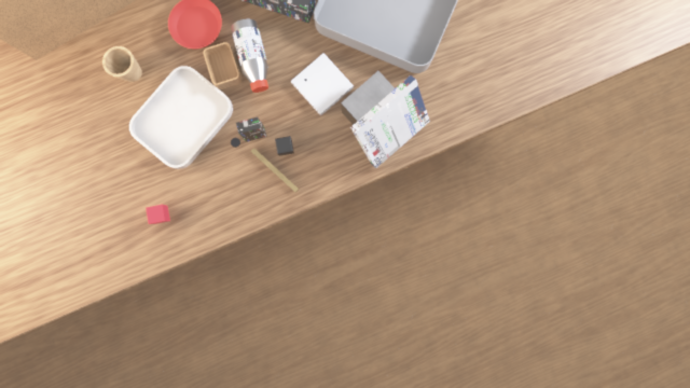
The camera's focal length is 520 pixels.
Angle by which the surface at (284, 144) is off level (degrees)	0
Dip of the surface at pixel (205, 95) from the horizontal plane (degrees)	0
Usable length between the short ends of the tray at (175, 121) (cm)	16
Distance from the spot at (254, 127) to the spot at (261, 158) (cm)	8
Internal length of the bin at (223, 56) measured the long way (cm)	7
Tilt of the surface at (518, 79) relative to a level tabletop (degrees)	0
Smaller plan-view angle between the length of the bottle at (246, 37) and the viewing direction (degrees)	14
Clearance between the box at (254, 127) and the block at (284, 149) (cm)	2
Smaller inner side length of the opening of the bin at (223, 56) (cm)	5
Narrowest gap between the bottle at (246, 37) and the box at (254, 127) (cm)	6
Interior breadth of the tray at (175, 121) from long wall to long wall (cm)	12
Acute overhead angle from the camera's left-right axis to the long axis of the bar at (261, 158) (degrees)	43
